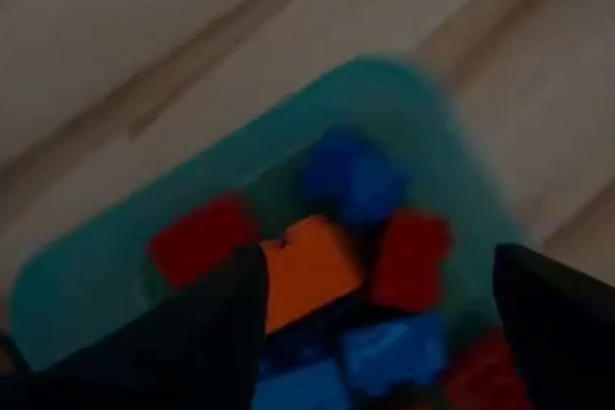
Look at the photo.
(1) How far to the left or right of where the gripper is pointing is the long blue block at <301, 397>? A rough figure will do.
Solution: It comes to 2 centimeters to the left.
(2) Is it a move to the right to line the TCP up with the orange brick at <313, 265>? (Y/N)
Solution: N
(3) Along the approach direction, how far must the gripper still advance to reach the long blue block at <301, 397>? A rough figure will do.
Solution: 4 centimeters along the approach axis.
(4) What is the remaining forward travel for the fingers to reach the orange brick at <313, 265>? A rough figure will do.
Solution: Around 3 centimeters to go.
